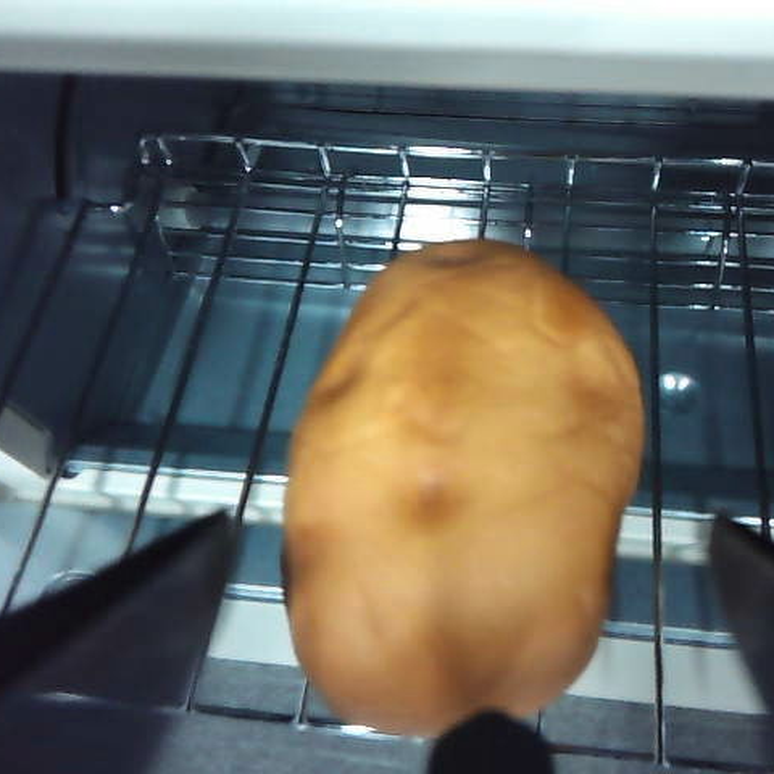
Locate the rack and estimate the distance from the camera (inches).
(486, 210), 10.5 inches
